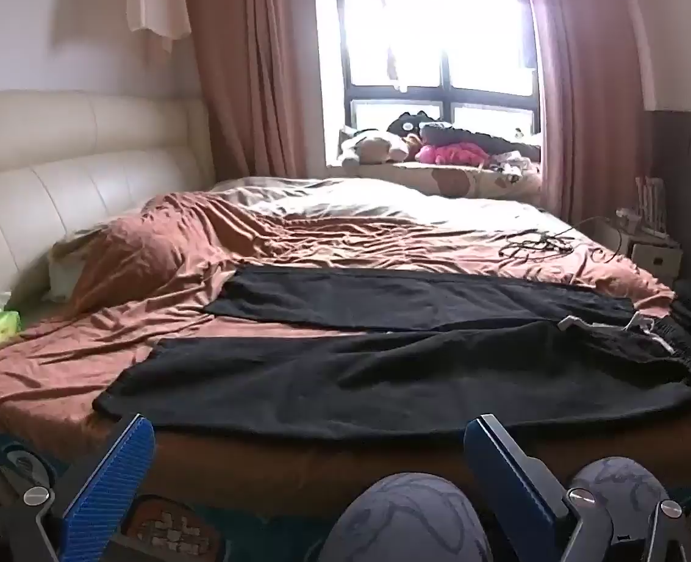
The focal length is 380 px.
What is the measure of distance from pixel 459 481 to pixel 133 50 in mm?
1946

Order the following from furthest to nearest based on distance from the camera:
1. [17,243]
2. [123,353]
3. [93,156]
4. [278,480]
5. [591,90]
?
[591,90]
[93,156]
[17,243]
[123,353]
[278,480]

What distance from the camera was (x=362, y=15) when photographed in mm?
2363

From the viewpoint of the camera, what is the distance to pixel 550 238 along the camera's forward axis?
114.9 centimetres

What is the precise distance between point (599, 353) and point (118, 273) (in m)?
0.971

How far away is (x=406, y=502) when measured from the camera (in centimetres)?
26.1

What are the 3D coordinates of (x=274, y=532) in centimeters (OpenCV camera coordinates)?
(-8.2, 31.5, 39.2)

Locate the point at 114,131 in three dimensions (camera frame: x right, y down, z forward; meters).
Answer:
(-0.879, -0.607, 1.189)

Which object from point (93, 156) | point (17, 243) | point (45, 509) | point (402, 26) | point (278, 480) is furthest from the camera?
point (402, 26)

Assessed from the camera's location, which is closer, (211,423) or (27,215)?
(211,423)

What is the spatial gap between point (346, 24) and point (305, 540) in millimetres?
3068

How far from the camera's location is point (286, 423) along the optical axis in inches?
16.04

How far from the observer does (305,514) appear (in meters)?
0.356

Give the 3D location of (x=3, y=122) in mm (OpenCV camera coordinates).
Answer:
(-948, -486, 668)

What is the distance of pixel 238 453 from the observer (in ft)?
1.191

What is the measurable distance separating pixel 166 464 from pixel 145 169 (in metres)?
1.379

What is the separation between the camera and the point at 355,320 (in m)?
0.676

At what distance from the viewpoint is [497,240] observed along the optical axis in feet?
3.776

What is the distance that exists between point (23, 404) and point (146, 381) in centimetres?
22.0

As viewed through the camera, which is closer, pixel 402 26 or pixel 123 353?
pixel 123 353

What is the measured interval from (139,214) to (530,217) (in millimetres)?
1457

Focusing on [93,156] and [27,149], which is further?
[93,156]

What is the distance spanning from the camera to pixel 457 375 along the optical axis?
504mm
